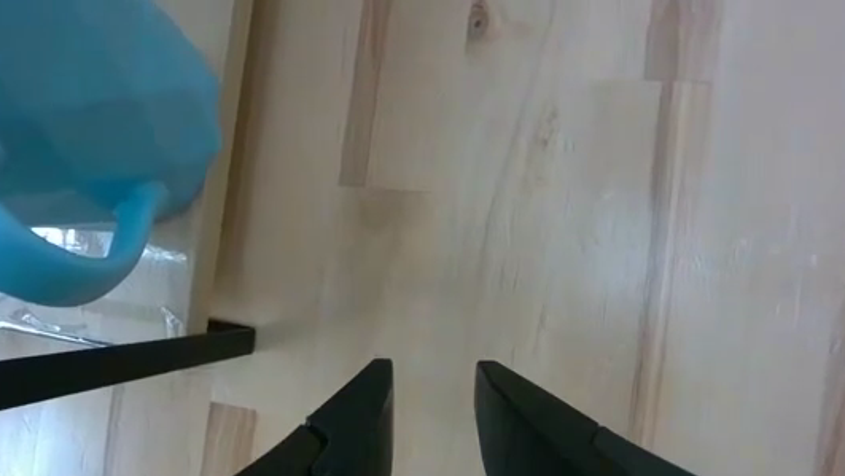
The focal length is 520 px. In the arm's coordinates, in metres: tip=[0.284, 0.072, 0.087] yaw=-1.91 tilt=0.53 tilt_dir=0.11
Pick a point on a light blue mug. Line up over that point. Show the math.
Light blue mug: pixel (45, 96)
Where the gripper would land: (473, 370)
Error right in the picture ~ -0.075 m
Error up in the picture ~ 0.058 m
Picture right, in the arm's axes = (cos(yaw), sin(yaw)) = (cos(-1.91), sin(-1.91)) = (-0.333, -0.943)
Picture up, in the arm's axes = (-sin(yaw), cos(yaw)) = (0.943, -0.333)
Move = error right * picture right + error up * picture up = -0.075 * (-0.333, -0.943) + 0.058 * (0.943, -0.333) = (0.080, 0.051) m
Target = tip + move = (0.284, 0.072) + (0.080, 0.051) = (0.364, 0.123) m
Length of the move = sqrt(0.080**2 + 0.051**2) = 0.095 m
Lined up before the move (within 0.02 m)? 0.095 >= 0.02, so no
